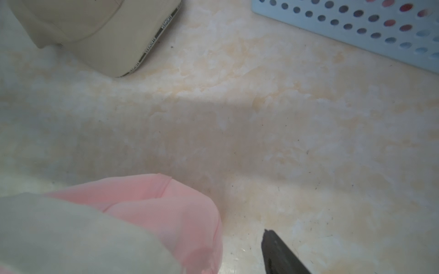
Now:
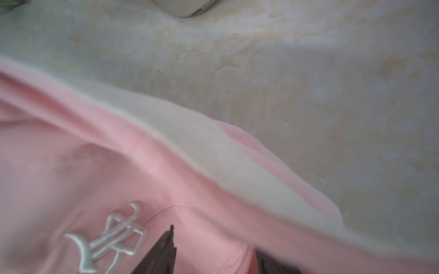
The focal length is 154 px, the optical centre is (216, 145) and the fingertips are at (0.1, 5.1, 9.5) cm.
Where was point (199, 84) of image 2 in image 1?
[137, 128]
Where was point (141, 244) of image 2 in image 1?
out of view
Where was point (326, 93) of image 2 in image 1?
[226, 123]
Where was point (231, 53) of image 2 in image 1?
[158, 102]
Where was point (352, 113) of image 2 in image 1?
[242, 135]
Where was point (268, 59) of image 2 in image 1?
[185, 104]
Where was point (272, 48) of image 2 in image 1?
[186, 96]
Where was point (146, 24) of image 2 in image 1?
[83, 83]
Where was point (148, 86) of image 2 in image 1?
[91, 135]
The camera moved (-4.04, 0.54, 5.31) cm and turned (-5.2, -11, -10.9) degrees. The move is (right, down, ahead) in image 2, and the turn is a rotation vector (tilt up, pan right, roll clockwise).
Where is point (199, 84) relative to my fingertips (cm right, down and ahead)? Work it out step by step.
In image 1: (137, 128)
Lens distortion: small
Without the rotation = (137, 128) rotated by (5.2, 11, 10.9) degrees = (176, 104)
Disparity in x = 176 - 199 = -23 px
Pixels from centre = 176 - 216 = -40 px
Depth = (focal length * move right - pixels from centre * move ahead) / disparity = (154 * (-4.04) - (-40) * 5.31) / (-23) = (-622.16 - (-212.4)) / (-23) = -409.76 / (-23) = 17.8 cm
Right of the camera ≈ -1.9 cm
Down from the camera ≈ -6.6 cm
From the fingertips = (right, down, depth) - fingertips = (-1.9, -6.6, 17.8) - (0.1, 5.1, 9.5) = (-2.0, -11.7, 8.3) cm
Between the fingers? no
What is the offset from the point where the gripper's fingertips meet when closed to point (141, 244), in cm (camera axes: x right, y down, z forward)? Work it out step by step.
In image 1: out of view, so can't triangulate
Depth ≈ 15.6 cm
Right of the camera ≈ -7.6 cm
Down from the camera ≈ 9.3 cm
From the fingertips = (right, down, depth) - fingertips = (-7.6, 9.3, 15.6) - (0.1, 5.1, 9.5) = (-7.7, 4.2, 6.1) cm
Between the fingers? no
